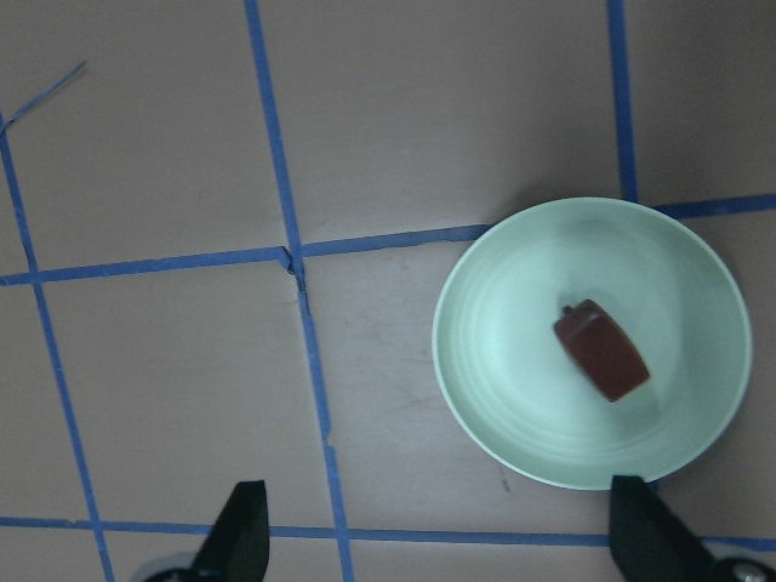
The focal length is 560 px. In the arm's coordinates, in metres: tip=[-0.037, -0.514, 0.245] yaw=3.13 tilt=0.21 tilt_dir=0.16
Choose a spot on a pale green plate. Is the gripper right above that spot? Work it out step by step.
Pale green plate: pixel (521, 399)
Going straight down, the gripper lands at: (483, 322)
Error right in the image ≈ 0.027 m
Error up in the image ≈ -0.057 m
Image right, in the arm's axes = (cos(yaw), sin(yaw)) = (cos(3.13), sin(3.13)) = (-1.000, 0.012)
Image up, in the arm's axes = (-sin(yaw), cos(yaw)) = (-0.012, -1.000)
Move = error right × image right + error up × image up = 0.027 × (-1.000, 0.012) + (-0.057) × (-0.012, -1.000) = (-0.026, 0.057) m
Goal = tip + move = (-0.037, -0.514) + (-0.026, 0.057) = (-0.063, -0.457) m
Length of the move = √((-0.026)² + 0.057²) = 0.063 m
Lined up (within 0.02 m)? 0.063 ≥ 0.02, so no
